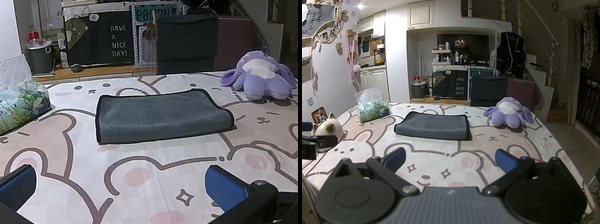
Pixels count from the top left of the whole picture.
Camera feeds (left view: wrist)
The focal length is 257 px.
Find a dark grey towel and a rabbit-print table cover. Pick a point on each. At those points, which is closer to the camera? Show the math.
Dark grey towel: at (162, 116), depth ≈ 57.1 cm
Rabbit-print table cover: at (121, 176), depth ≈ 42.8 cm
Comparison: 42.8 < 57.1
Closer to the camera: rabbit-print table cover
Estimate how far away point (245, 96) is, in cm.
65.5
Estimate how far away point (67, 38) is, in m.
2.24
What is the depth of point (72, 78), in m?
2.29
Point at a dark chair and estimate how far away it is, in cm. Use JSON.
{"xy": [186, 44], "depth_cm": 138.0}
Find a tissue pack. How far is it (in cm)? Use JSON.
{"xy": [15, 106], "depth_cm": 56.0}
